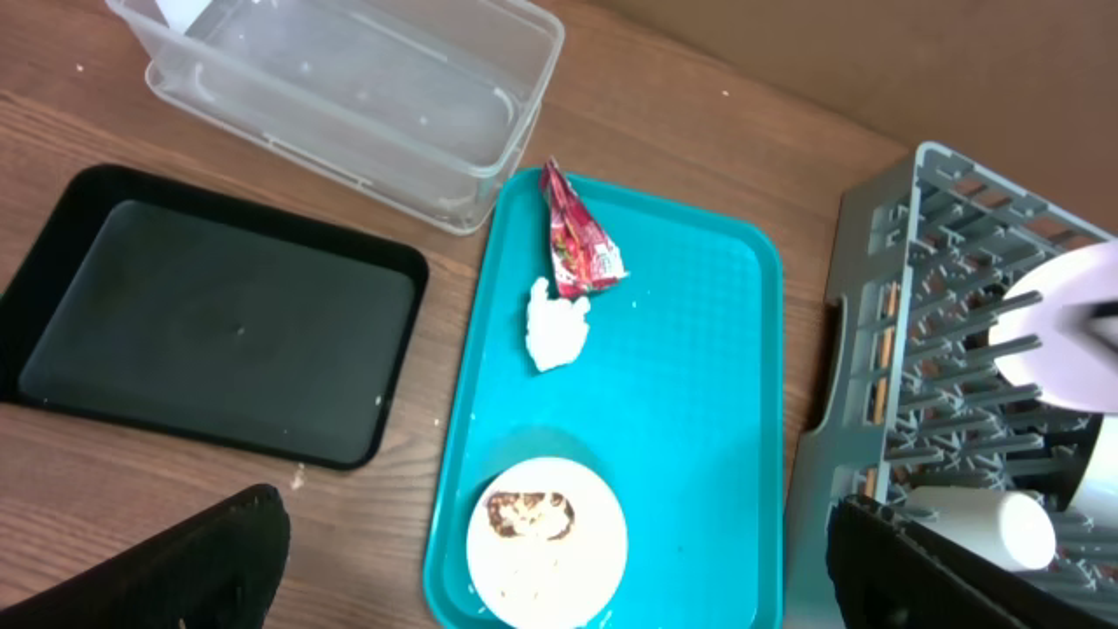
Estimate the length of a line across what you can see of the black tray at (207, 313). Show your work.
True size ≈ 18.8 cm
Edge pixels: (174, 433), (238, 200)
Apparent size = sqrt((238 - 174)^2 + (433 - 200)^2) = 242 px
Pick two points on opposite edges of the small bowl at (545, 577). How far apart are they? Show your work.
True size ≈ 12.3 cm
Edge pixels: (467, 543), (626, 543)
Apparent size = 626 - 467 = 159 px
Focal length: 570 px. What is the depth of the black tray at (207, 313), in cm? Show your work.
Depth = focal length * true size / apparent size = 570 * 18.8 / 242 = 44.3 cm
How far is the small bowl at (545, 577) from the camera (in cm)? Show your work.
Depth = focal length * true size / apparent size = 570 * 12.3 / 159 = 44.1 cm
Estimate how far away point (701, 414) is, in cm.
53.1
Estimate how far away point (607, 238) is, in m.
0.526
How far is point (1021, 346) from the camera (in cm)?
56.6
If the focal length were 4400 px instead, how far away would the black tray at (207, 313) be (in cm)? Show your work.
Depth = focal length * true size / apparent size = 4400 * 18.8 / 242 = 341.8 cm
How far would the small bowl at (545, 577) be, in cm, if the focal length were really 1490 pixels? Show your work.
Depth = focal length * true size / apparent size = 1490 * 12.3 / 159 = 115.3 cm
